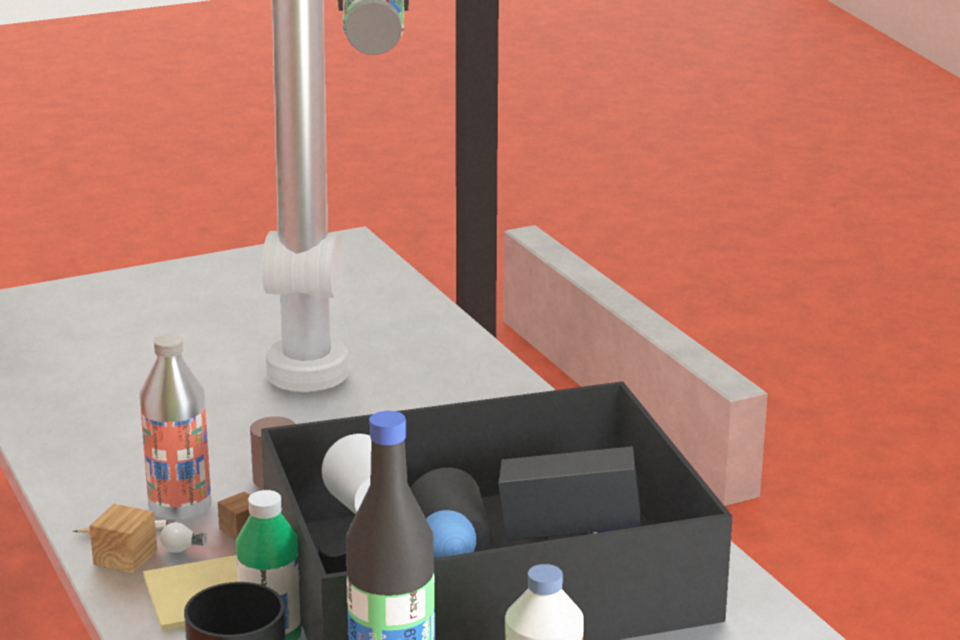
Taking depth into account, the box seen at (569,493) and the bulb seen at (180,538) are 0.4 m apart.
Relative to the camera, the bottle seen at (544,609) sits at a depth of 1.6 m.
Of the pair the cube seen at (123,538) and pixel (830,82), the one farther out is pixel (830,82).
